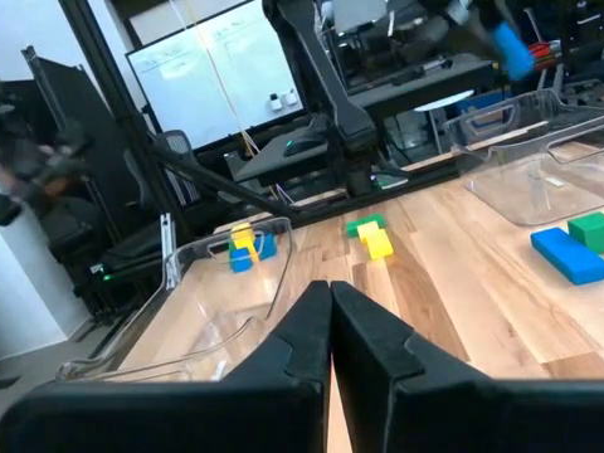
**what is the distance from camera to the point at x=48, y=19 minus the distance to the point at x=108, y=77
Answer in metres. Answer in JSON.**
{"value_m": 1.910}

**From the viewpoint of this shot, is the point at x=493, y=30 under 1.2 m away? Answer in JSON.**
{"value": true}

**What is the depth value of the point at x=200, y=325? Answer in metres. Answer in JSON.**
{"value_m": 0.549}

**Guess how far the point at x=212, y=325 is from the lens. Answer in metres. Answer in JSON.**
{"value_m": 0.536}

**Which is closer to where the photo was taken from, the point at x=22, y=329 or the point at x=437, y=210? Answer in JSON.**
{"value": "point at x=437, y=210"}

